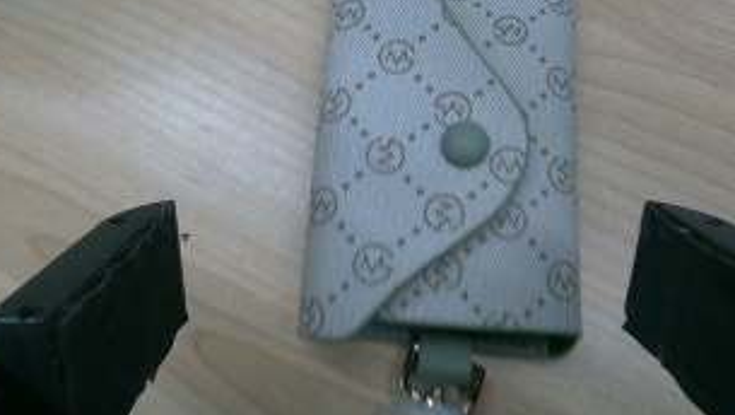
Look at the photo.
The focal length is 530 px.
(1) Where in the image can you see the key pouch?
Solution: (447,136)
(2) Give me the range from the camera to the spot at (553,201).
Solution: approximately 11.9 cm
(3) I'm trying to tell which is farther from the camera, the spot at (319,206) or the spot at (87,293).
Solution: the spot at (319,206)
